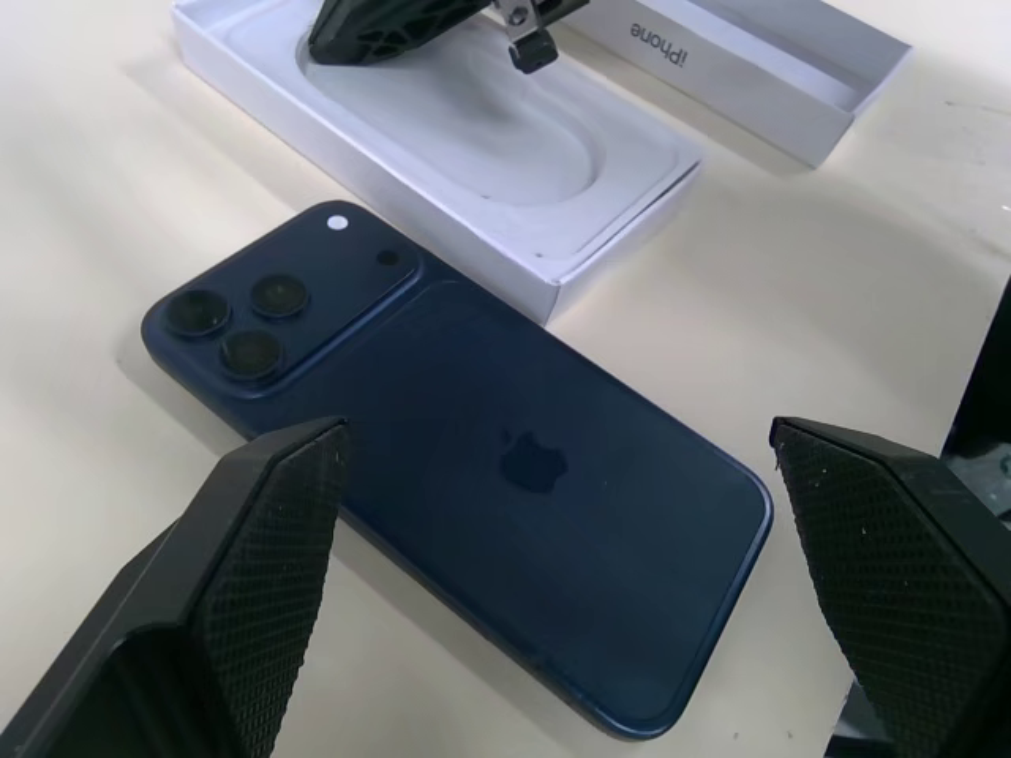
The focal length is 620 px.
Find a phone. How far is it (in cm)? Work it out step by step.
Location: (591, 536)
Endpoints: (240, 253), (718, 634)
Span in pixels = √((718 - 240)² + (634 - 253)²) = 611 px
Real span ≈ 15.9 cm
Depth = focal length · real span / span in pixels = 620 · 15.9 / 611 = 16.1 cm
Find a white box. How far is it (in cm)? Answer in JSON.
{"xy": [534, 177], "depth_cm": 21.8}
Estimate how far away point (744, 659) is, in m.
0.143
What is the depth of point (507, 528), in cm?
14.6
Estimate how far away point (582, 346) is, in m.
0.185
